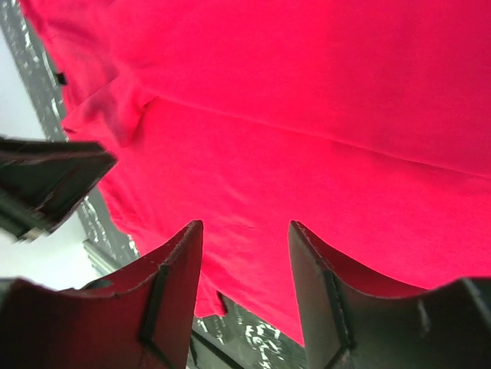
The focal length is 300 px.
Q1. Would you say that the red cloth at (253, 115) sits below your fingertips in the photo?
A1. nope

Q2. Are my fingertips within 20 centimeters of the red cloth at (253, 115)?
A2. yep

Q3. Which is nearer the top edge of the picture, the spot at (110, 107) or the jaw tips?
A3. the spot at (110, 107)

